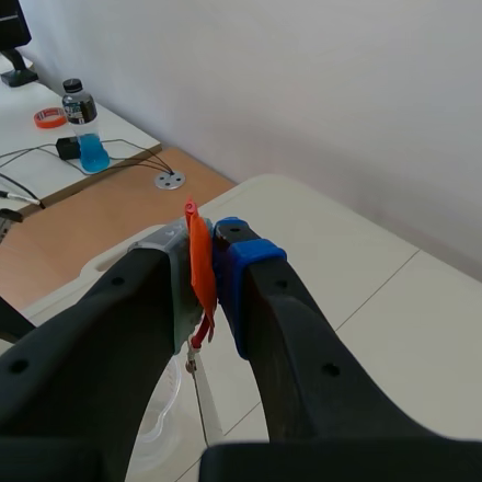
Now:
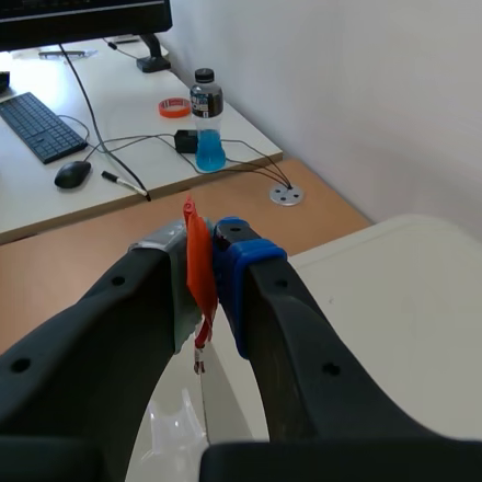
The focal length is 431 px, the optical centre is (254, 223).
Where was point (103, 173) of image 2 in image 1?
out of view
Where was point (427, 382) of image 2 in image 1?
hidden
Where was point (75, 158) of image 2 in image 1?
out of view
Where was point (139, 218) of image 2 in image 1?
[37, 226]
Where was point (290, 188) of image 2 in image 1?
[173, 174]
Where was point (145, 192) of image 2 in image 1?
[38, 201]
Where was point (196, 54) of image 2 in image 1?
[62, 61]
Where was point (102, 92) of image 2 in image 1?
out of view
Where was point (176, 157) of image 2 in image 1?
[62, 164]
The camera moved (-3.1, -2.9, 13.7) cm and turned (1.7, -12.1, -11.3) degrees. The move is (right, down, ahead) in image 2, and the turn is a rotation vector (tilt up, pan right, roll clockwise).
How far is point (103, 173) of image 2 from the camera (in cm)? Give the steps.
Same point in image 1: out of view, so can't triangulate
Estimated depth ~ 95.4 cm
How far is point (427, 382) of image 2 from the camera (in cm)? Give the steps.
Same point in image 1: hidden, so can't triangulate
Estimated depth ~ 36.5 cm
